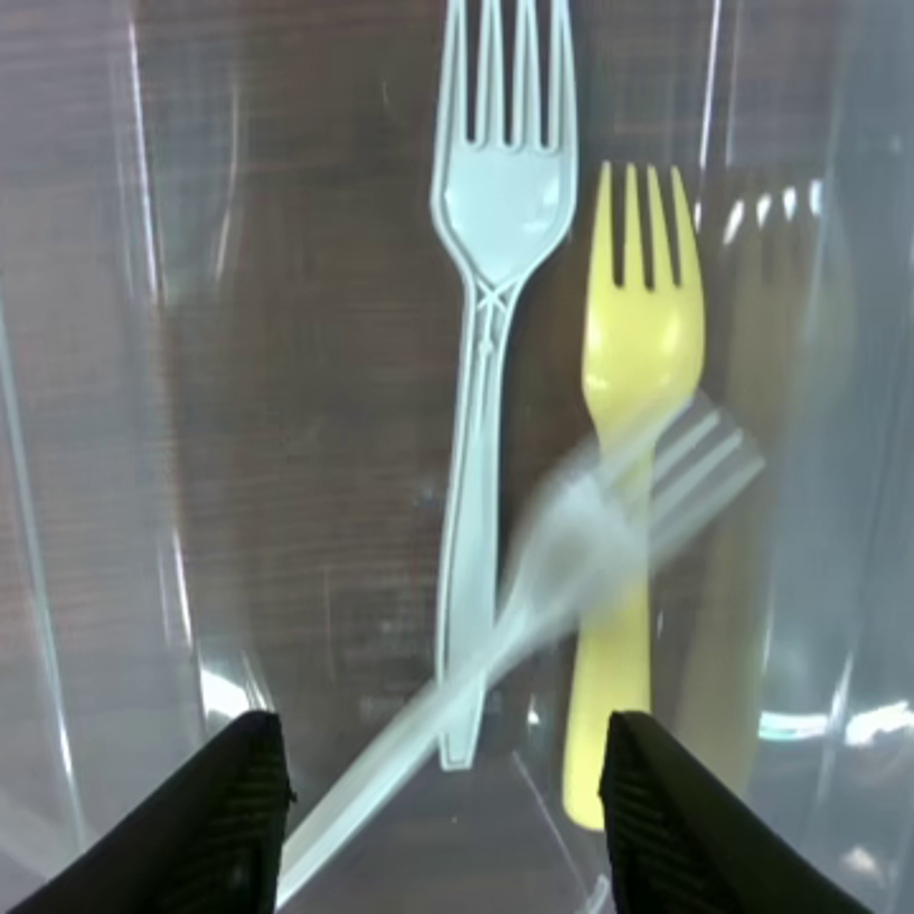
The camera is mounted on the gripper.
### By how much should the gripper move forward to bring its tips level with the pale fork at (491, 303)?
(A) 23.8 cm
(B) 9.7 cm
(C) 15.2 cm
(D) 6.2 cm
B

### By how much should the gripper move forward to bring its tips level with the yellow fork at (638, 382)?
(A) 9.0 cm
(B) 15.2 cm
A

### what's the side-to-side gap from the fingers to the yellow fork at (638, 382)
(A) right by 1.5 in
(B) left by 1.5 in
A

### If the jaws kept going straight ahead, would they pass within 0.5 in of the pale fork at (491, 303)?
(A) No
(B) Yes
A

